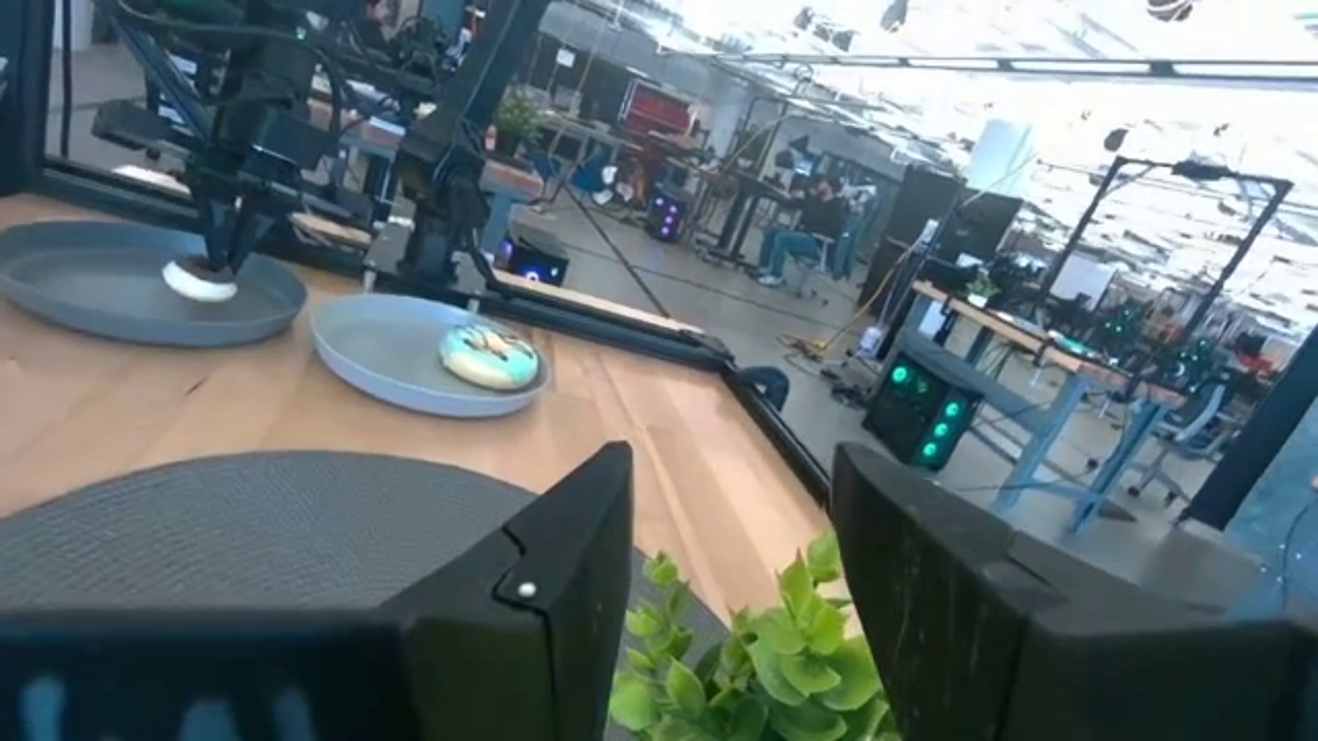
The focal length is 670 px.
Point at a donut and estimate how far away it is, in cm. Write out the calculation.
Position in the image: (491, 359)
Endpoints: (441, 344), (538, 372)
Size in the image = sqrt((538 - 441)^2 + (372 - 344)^2) = 101 px
True size: about 8.1 cm
Distance = focal length * true size / size in the image = 670 * 8.1 / 101 = 53.7 cm
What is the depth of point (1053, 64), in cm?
401.9
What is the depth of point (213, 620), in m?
0.034
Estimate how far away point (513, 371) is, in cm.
54.9
